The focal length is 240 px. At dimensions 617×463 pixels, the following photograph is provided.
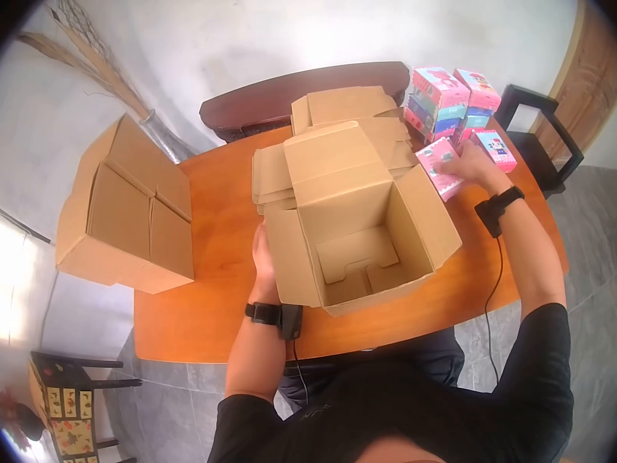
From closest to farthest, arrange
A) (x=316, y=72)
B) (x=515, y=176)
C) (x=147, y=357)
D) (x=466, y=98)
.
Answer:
(x=466, y=98) → (x=515, y=176) → (x=147, y=357) → (x=316, y=72)

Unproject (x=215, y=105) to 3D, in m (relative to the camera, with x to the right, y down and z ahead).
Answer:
(-0.354, -0.481, 0.758)

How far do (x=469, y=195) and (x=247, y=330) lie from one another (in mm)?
511

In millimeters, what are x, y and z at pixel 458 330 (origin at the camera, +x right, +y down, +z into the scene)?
(800, 519, 995)

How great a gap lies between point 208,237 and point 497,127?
92.3 cm

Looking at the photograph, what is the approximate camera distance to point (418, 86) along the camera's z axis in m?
0.402

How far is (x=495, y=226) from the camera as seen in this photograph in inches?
12.55

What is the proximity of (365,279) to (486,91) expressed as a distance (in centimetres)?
48.5

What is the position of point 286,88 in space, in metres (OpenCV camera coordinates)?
(-0.083, -0.527, 0.755)

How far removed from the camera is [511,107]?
0.760 metres

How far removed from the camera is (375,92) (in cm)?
54.8

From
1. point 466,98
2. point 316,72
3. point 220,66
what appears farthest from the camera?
point 316,72

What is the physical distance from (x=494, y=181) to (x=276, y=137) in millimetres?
554

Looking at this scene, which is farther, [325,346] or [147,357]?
[147,357]

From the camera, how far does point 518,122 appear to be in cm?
84.3

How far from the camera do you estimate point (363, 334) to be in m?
0.392

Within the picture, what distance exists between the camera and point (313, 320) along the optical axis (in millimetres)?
412

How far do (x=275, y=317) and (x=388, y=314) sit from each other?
0.202m

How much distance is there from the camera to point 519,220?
239 mm

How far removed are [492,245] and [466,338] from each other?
90.1 cm

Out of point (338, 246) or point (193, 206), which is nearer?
point (338, 246)

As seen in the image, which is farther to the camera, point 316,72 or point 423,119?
point 316,72

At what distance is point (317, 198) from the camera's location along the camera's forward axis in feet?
1.140
